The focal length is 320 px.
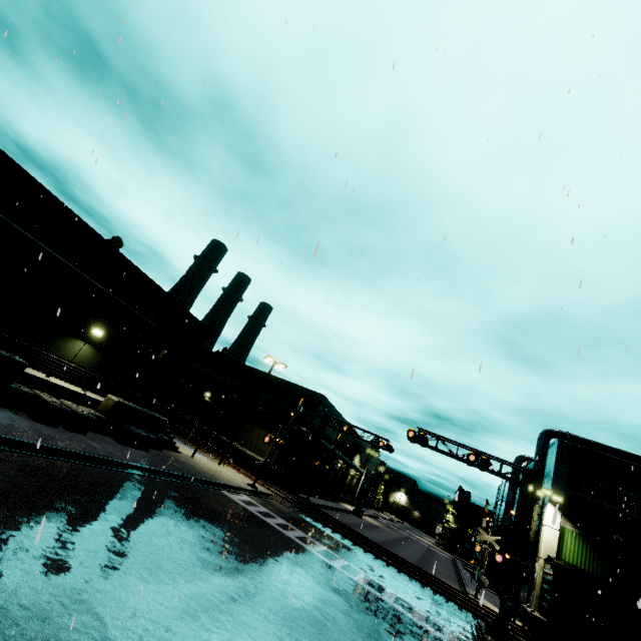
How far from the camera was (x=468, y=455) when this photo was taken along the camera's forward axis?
2162 cm

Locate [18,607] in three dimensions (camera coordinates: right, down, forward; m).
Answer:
(-4.59, 4.36, 4.87)

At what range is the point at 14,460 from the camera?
9.58m

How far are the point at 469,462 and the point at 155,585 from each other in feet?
66.9

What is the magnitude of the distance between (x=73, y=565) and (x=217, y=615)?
3231 mm

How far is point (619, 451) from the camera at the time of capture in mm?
28500

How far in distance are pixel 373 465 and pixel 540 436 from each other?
4568 cm

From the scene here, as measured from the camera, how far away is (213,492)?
18078 millimetres

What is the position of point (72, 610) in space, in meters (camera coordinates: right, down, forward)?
(-4.11, 4.81, 5.32)

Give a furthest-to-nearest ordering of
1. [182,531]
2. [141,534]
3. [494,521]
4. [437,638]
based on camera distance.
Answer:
[494,521] → [437,638] → [182,531] → [141,534]

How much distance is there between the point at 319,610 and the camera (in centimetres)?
1005

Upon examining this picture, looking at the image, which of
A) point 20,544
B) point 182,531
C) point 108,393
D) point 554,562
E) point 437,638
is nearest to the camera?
point 20,544

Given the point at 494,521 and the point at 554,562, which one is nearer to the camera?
the point at 554,562

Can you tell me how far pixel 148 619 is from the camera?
5988 millimetres

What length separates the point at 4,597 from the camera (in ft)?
16.1

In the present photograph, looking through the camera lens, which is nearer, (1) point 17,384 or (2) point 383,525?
(1) point 17,384

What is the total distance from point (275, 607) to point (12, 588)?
6.36 meters

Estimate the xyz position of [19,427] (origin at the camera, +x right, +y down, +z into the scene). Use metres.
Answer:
(-10.95, 3.88, 11.66)

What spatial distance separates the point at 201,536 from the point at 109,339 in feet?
41.9

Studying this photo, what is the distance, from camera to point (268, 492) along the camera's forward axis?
25875 millimetres

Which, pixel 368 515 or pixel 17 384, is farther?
pixel 368 515

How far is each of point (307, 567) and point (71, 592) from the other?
10409 millimetres

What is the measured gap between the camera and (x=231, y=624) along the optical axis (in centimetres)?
711
